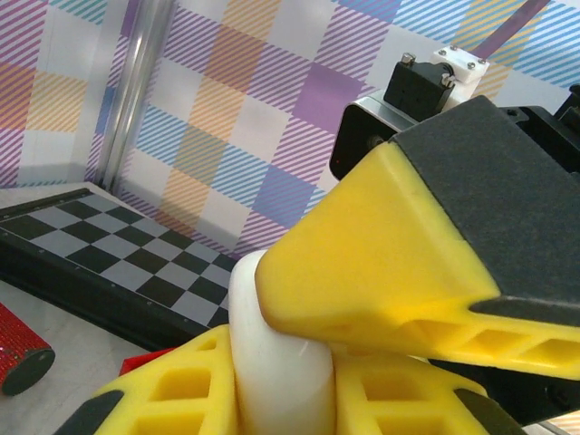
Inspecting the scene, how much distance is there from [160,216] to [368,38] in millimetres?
481

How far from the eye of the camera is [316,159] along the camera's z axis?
58.4 centimetres

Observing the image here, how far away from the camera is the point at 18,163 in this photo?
0.54 metres

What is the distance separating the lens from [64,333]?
322mm

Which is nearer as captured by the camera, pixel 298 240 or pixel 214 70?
pixel 298 240

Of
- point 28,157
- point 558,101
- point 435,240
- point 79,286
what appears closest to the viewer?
point 435,240

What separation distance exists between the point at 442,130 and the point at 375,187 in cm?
2.0

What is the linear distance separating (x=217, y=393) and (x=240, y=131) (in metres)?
0.59

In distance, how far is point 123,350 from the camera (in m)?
0.33

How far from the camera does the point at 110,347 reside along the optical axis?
328 millimetres

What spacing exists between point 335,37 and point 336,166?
45.2cm

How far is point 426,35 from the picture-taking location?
1.658 feet

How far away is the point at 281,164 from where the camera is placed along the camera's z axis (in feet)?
1.98

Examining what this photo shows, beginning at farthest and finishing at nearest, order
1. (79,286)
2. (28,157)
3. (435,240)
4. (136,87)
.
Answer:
(136,87) > (28,157) > (79,286) > (435,240)

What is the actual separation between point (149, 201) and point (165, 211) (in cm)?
4.0

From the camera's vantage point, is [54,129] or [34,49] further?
[54,129]

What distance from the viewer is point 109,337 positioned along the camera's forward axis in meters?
0.34

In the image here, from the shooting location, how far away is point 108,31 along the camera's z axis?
0.57 metres

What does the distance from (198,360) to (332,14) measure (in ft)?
1.93

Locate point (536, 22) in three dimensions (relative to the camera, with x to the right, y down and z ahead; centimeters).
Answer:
(33.2, -25.9, 46.4)

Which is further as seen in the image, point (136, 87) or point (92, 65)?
point (136, 87)

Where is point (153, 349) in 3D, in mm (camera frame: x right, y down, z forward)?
(-127, 127, 342)

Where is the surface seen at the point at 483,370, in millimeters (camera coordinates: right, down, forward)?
(67, 51, 119)
